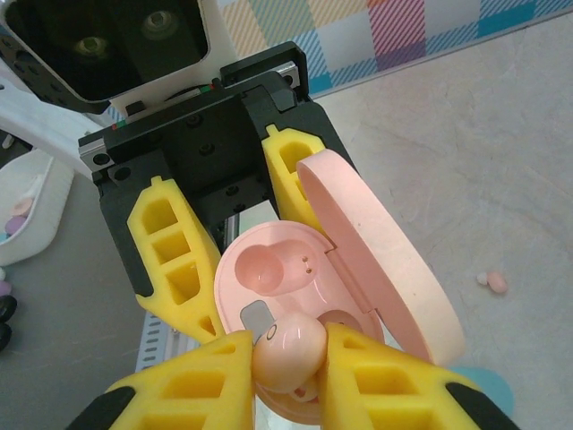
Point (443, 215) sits 40.1 centimetres from the camera.
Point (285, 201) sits 12.5 centimetres from the camera.
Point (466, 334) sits 32.8 centimetres from the camera.
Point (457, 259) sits 36.9 centimetres from the camera.
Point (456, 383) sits 6.3 centimetres from the camera.
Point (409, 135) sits 48.4 centimetres from the camera.
